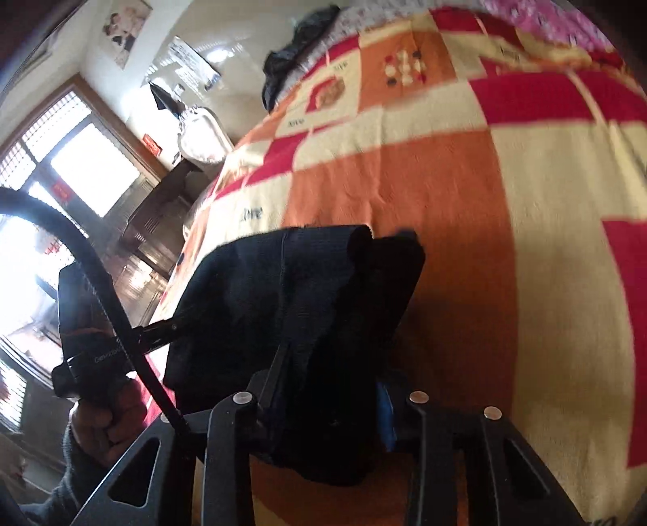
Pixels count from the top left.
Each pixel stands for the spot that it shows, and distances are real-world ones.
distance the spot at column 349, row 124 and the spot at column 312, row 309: Approximately 0.260 metres.
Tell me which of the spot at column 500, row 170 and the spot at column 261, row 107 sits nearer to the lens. The spot at column 500, row 170.
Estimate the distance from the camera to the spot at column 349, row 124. Approximately 0.270 metres.
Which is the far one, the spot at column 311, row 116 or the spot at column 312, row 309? The spot at column 311, row 116.
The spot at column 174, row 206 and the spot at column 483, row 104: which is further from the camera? The spot at column 174, row 206.
